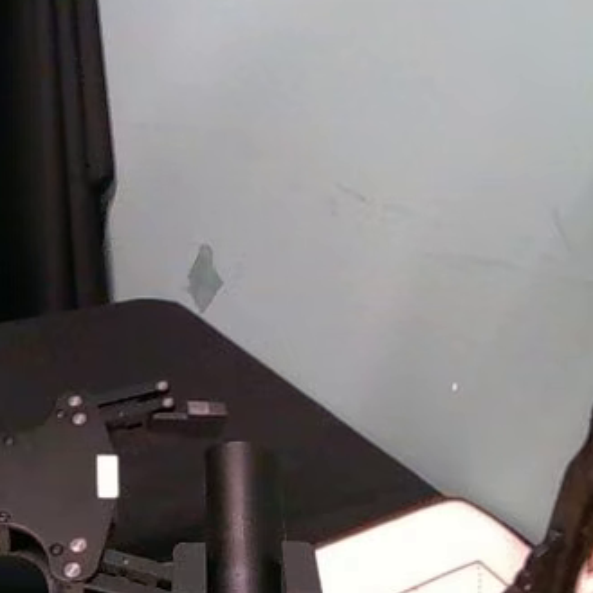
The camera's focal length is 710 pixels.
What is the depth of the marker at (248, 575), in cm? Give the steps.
Physical span ~ 1.7 cm
Endpoints: (208, 575), (282, 575)
Span in the image = 282 - 208 = 74 px
Distance from the camera = focal length * physical span / span in the image = 710 * 1.7 / 74 = 16.3 cm
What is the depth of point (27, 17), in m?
0.786
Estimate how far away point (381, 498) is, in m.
0.486
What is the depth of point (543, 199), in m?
0.399
